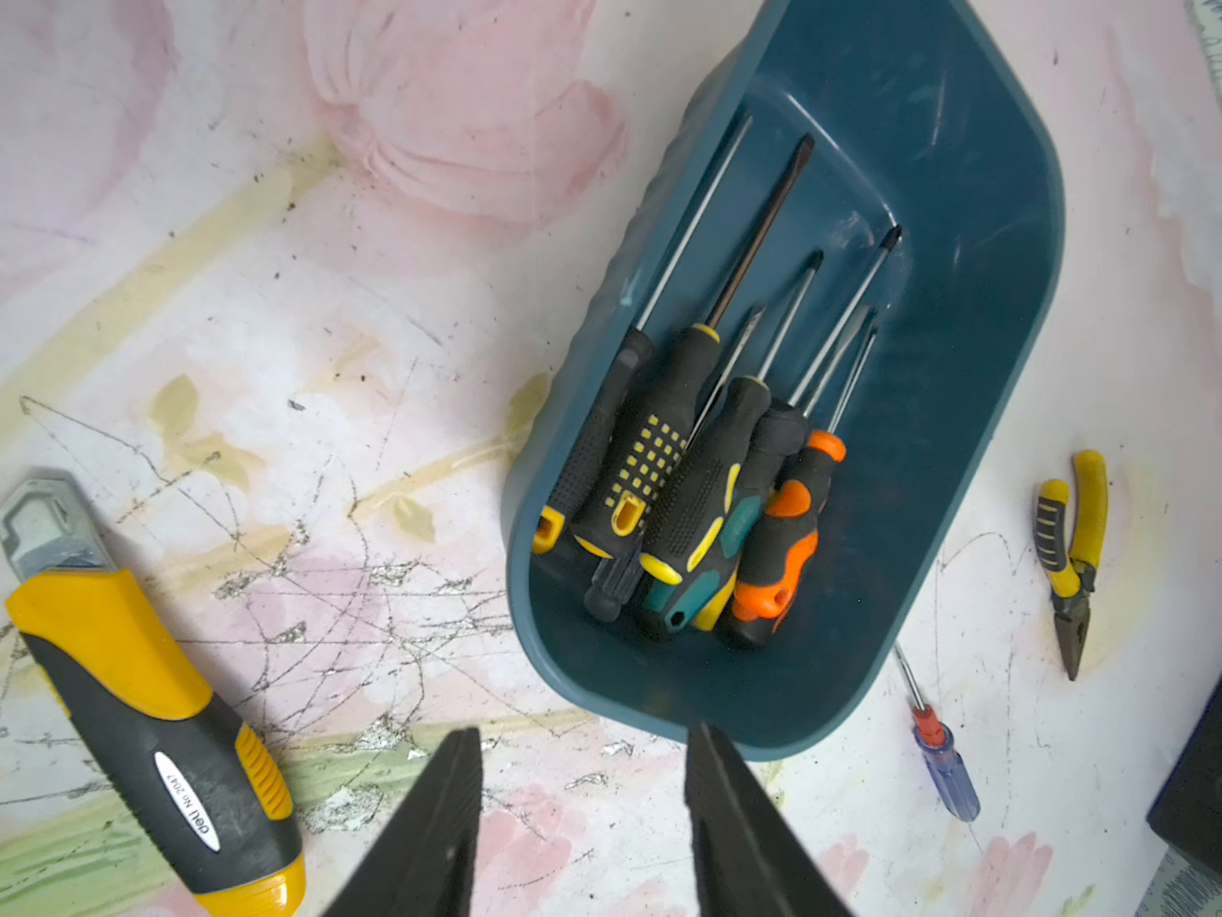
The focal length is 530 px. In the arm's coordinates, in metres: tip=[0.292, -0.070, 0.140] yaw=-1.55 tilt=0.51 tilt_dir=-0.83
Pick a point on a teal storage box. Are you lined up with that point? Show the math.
Teal storage box: pixel (889, 80)
Going straight down, the gripper lands at: (504, 623)
Error right in the picture ≈ 0.158 m
Error up in the picture ≈ 0.167 m
Picture right, in the arm's axes = (cos(yaw), sin(yaw)) = (cos(-1.55), sin(-1.55)) = (0.021, -1.000)
Picture up, in the arm's axes = (-sin(yaw), cos(yaw)) = (1.000, 0.021)
Move = error right × picture right + error up × picture up = 0.158 × (0.021, -1.000) + 0.167 × (1.000, 0.021) = (0.170, -0.154) m
New position = tip + move = (0.292, -0.070) + (0.170, -0.154) = (0.462, -0.224) m
Length of the move = √(0.170² + (-0.154)²) = 0.229 m
Lined up (within 0.02 m)? 0.229 ≥ 0.02, so no
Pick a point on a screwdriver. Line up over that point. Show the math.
Screwdriver: pixel (936, 741)
Going straight down, the gripper lands at: (504, 623)
Error right in the picture ≈ 0.277 m
Error up in the picture ≈ -0.142 m
Picture right, in the arm's axes = (cos(yaw), sin(yaw)) = (cos(-1.55), sin(-1.55)) = (0.021, -1.000)
Picture up, in the arm's axes = (-sin(yaw), cos(yaw)) = (1.000, 0.021)
Move = error right × picture right + error up × picture up = 0.277 × (0.021, -1.000) + (-0.142) × (1.000, 0.021) = (-0.136, -0.280) m
New position = tip + move = (0.292, -0.070) + (-0.136, -0.280) = (0.156, -0.350) m
Length of the move = √((-0.136)² + (-0.280)²) = 0.311 m
Lined up before the move (within 0.02 m)? 0.311 ≥ 0.02, so no
